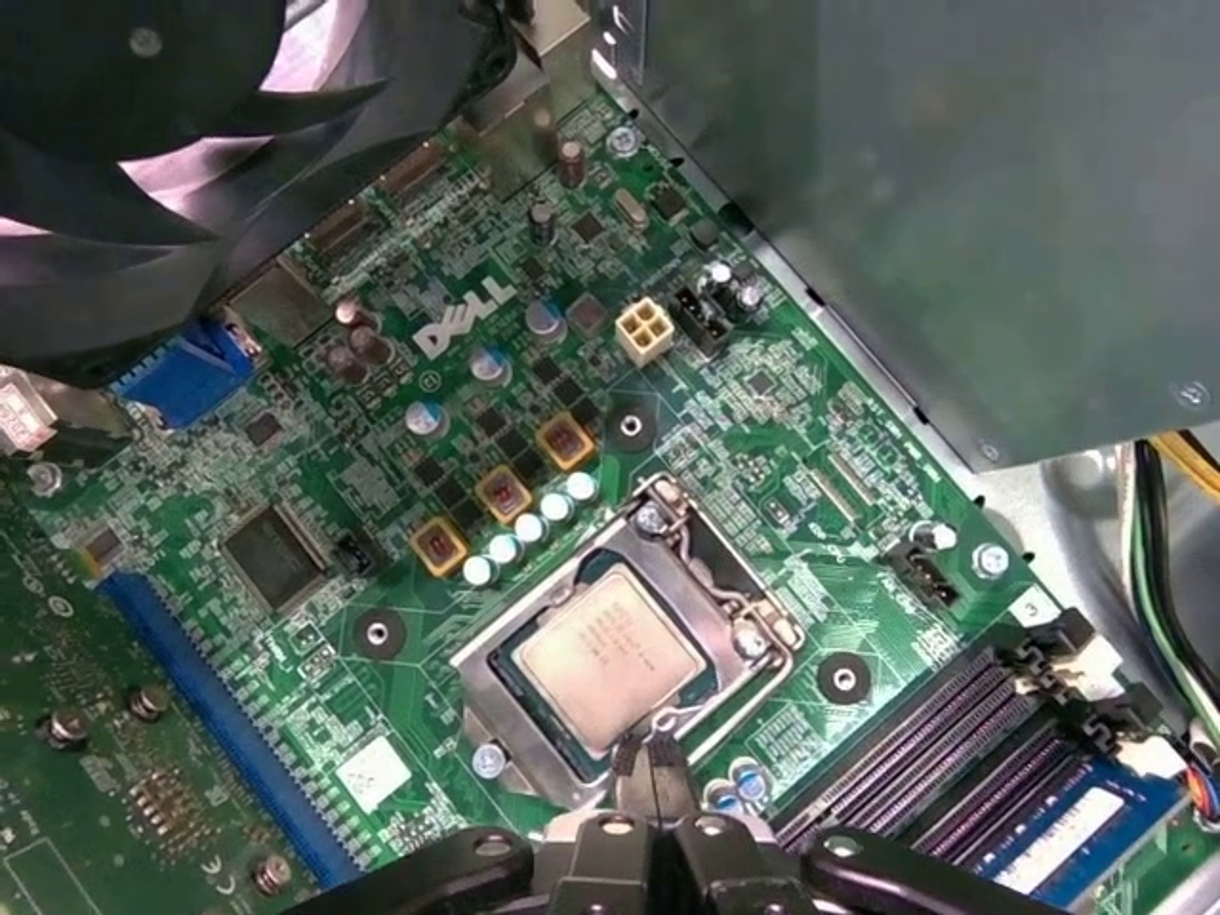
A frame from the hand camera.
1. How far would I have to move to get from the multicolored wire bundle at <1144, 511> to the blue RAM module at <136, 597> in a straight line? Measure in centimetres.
approximately 22.3 cm
